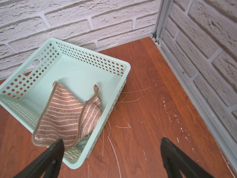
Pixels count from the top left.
Subtracting the depth of the square dishcloth near 68,113 from that of the mint-green basket near 83,56 gives 6 centimeters.
The point at 180,105 lies at roughly 30 centimeters from the camera.
Looking at the point at 154,35 and the point at 195,118, the camera sits closer to the point at 195,118.
Measured in 3D, the distance from the mint-green basket near 83,56 to the square dishcloth near 68,113 is 19 centimeters.
The distance from the camera to the point at 217,125 comes out to 30 centimeters.
Taking depth into account, the point at 98,105 and the point at 122,135 are 11 centimeters apart.
The picture puts the point at 122,135 at a depth of 28 centimeters.
Judging by eye, the point at 86,104 is 29 centimeters from the camera.
